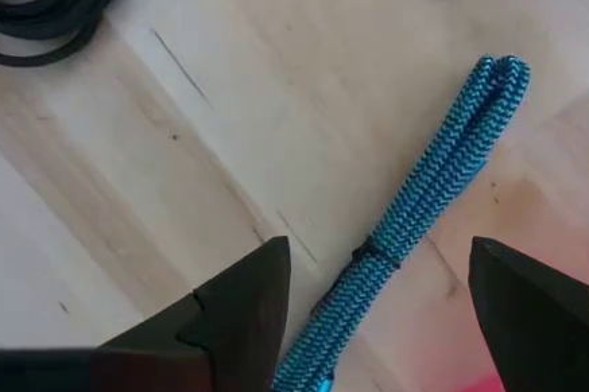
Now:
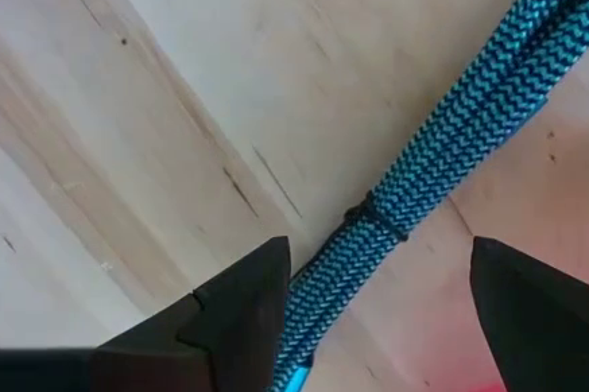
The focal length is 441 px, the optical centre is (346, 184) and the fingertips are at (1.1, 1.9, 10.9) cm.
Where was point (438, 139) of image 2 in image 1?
[416, 192]
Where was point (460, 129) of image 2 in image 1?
[430, 184]
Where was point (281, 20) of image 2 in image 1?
[294, 117]
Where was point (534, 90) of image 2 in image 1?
[475, 155]
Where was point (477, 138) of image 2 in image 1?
[442, 189]
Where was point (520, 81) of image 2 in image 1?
[466, 149]
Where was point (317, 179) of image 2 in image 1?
[327, 231]
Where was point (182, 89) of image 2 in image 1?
[221, 170]
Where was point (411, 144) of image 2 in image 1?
[397, 198]
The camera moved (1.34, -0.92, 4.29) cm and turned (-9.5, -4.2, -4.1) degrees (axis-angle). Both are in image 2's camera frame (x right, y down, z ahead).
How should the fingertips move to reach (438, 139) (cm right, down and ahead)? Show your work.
In image 1: (416, 192)
Lens distortion: small
Without the rotation = (416, 192) rotated by (9.5, 4.2, 4.1) degrees = (452, 124)
Disparity in y = 124 - 139 = -15 px
Pixels from centre = 124 - 184 = -60 px
Depth = (focal length · move down - pixels from centre · move ahead) / disparity = (441 · (-0.92) - (-60) · 4.29) / (-15) = (-405.72 - (-257.4)) / (-15) = -148.32 / (-15) = 9.9 cm
Right of the camera = (x - centre x) · depth / focal length = (438 - 346) · 9.9 / 441 = 2.1 cm
Down from the camera = (y - centre y) · depth / focal length = (139 - 184) · 9.9 / 441 = -1.0 cm
From the fingertips = (right, down, depth) - fingertips = (2.1, -1.0, 9.9) - (1.1, 1.9, 10.9) = (1.0, -2.9, -1.0) cm
Is that point where the fingertips would close? no
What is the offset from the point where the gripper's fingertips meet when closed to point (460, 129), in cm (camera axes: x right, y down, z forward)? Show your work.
In image 1: (430, 184)
Lens distortion: small
Without the rotation = (430, 184) rotated by (9.5, 4.2, 4.1) degrees = (468, 117)
Disparity in y = 117 - 129 = -12 px
Pixels from centre = 117 - 184 = -67 px
Depth = (focal length · move down - pixels from centre · move ahead) / disparity = (441 · (-0.92) - (-67) · 4.29) / (-12) = (-405.72 - (-287.43)) / (-12) = -118.29 / (-12) = 9.9 cm
Right of the camera = (x - centre x) · depth / focal length = (460 - 346) · 9.9 / 441 = 2.6 cm
Down from the camera = (y - centre y) · depth / focal length = (129 - 184) · 9.9 / 441 = -1.2 cm
From the fingertips = (right, down, depth) - fingertips = (2.6, -1.2, 9.9) - (1.1, 1.9, 10.9) = (1.5, -3.1, -1.0) cm
Is that point where the fingertips would close? no
